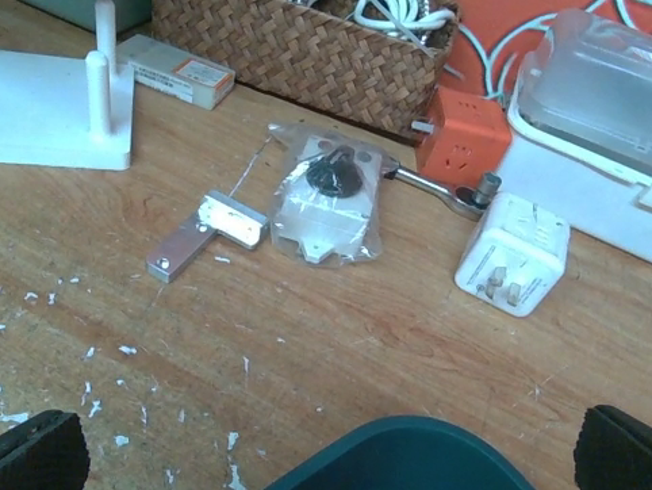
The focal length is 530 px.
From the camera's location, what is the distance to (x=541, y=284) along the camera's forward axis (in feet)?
1.112

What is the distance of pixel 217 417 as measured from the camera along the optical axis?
26.2cm

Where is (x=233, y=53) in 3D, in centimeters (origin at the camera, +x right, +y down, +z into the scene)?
(-8.1, -16.7, 46.0)

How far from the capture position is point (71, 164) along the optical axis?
357 millimetres

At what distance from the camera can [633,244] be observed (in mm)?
445

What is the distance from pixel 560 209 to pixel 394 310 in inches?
8.01

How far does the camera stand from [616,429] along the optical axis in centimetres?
8.2

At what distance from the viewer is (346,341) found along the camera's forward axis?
0.316 m

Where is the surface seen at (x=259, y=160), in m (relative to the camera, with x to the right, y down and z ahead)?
(-0.053, -0.067, 0.416)

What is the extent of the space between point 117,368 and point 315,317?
116mm

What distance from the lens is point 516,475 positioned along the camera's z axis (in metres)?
0.207

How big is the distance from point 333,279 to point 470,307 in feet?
0.320

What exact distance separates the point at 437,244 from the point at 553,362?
0.116 meters

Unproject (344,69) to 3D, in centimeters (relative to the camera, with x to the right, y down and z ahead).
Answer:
(1.5, -14.7, 44.3)

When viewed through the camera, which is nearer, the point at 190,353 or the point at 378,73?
the point at 190,353

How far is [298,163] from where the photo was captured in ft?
1.201

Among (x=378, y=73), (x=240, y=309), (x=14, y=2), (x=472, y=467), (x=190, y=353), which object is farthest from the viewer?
(x=14, y=2)

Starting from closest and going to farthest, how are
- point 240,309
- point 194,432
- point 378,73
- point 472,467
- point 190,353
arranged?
point 472,467
point 194,432
point 190,353
point 240,309
point 378,73

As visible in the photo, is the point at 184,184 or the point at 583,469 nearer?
the point at 583,469

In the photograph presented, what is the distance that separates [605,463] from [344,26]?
39.8 centimetres

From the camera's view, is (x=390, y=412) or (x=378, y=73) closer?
(x=390, y=412)

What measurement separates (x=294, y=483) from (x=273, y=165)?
27.8cm

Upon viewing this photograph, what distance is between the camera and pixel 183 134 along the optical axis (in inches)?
16.36
